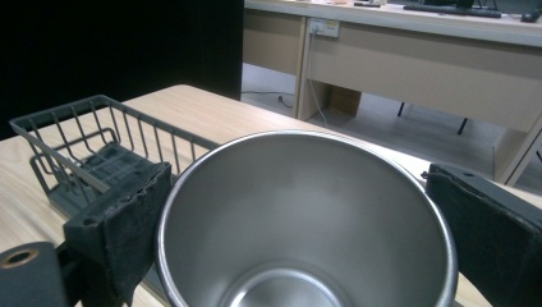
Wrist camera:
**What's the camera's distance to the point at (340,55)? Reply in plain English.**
Roughly 1.538 m from the viewpoint.

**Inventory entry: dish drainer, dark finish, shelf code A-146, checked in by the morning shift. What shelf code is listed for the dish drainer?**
A-146

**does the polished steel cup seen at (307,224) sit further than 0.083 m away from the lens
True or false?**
true

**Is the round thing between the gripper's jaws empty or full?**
It looks empty.

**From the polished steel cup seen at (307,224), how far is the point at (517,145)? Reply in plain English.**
It's about 1.709 m.

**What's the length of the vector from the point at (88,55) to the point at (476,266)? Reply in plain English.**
Estimated: 1.130 m.

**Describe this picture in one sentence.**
A shiny metal container sits between the dark jaws of a gripper above a light wooden table, with a dark wire basket to the left and desks in the background.

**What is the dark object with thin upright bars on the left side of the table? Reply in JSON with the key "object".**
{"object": "wire basket"}

